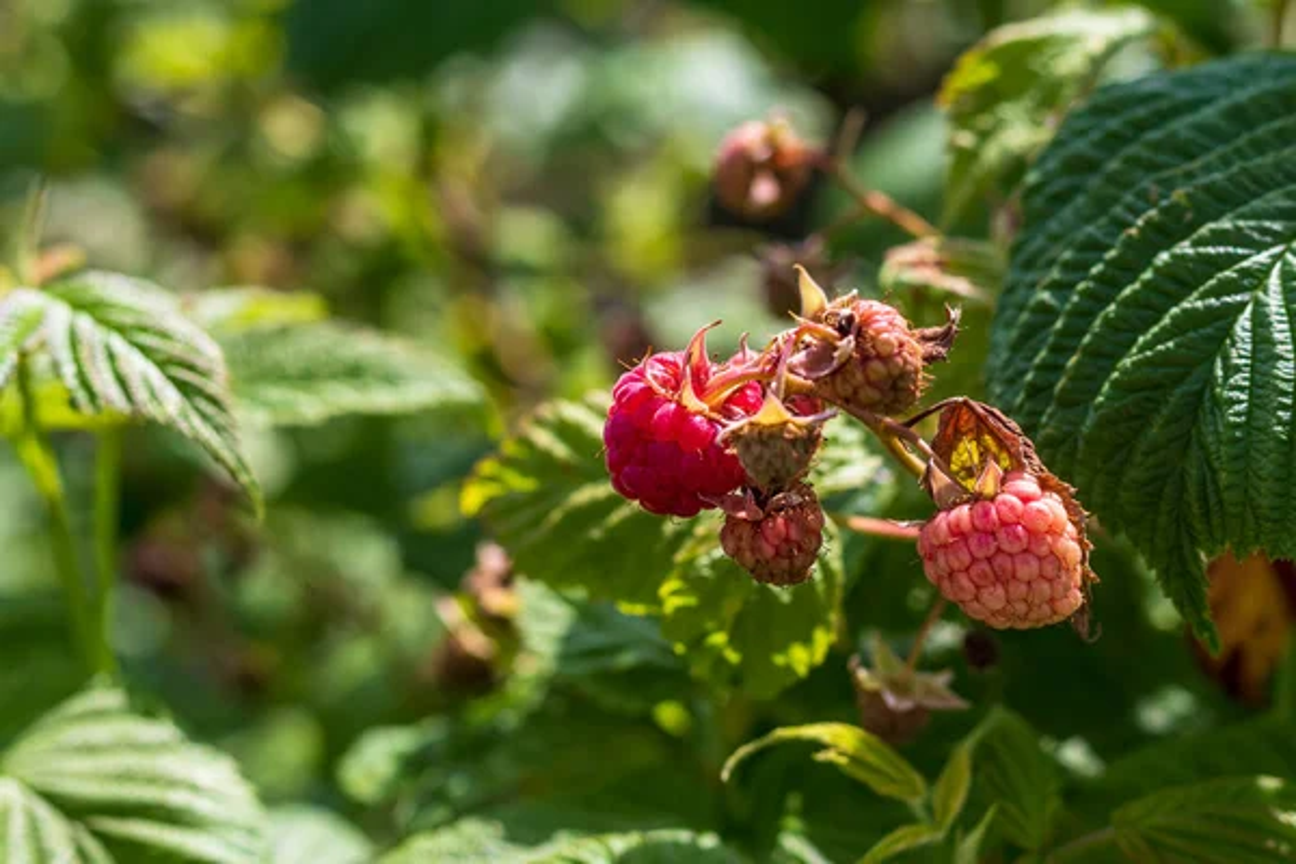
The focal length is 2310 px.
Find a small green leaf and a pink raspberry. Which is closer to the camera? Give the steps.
Small green leaf: pixel (338, 374), depth ≈ 34.9 cm
Pink raspberry: pixel (672, 435), depth ≈ 25.2 cm
Depths: 25.2 < 34.9
Closer: pink raspberry
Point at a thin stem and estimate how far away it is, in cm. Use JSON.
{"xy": [59, 521], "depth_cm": 32.7}
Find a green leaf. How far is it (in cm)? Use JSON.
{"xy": [657, 554], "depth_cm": 28.7}
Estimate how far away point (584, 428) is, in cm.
30.1
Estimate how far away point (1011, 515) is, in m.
0.241
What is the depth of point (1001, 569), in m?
0.238
